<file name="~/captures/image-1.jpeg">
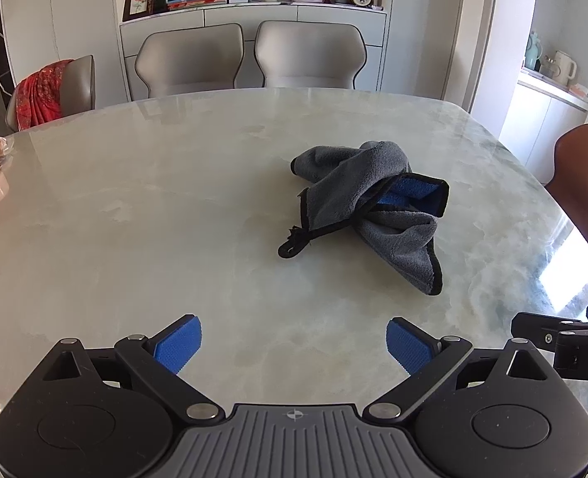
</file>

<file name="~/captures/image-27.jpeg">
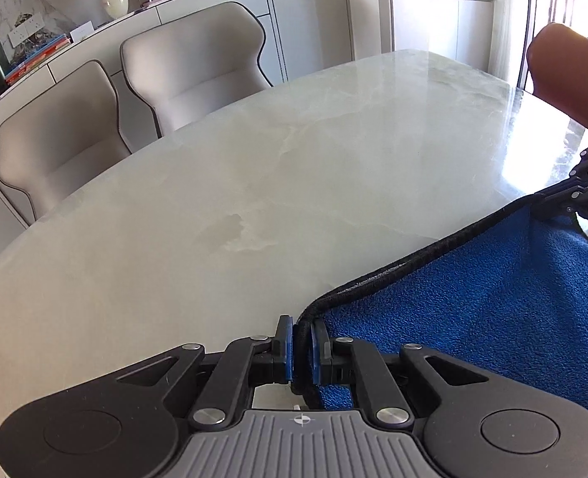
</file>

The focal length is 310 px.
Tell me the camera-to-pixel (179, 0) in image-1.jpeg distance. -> The camera is 110.1 centimetres from pixel (179, 0) in image-1.jpeg.
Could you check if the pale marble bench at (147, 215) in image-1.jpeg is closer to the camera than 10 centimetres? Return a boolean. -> False
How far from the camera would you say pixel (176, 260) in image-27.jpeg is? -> Its depth is about 26.4 centimetres.
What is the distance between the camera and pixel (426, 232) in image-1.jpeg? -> 29.3 centimetres from the camera.
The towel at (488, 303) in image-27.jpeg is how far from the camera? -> Maybe 18.3 centimetres.
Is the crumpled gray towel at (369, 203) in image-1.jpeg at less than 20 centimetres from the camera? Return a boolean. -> False
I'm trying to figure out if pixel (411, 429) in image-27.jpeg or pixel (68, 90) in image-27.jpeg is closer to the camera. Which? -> Pixel (411, 429) in image-27.jpeg, by the look of it.
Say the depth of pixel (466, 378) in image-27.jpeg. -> About 7.0 centimetres.
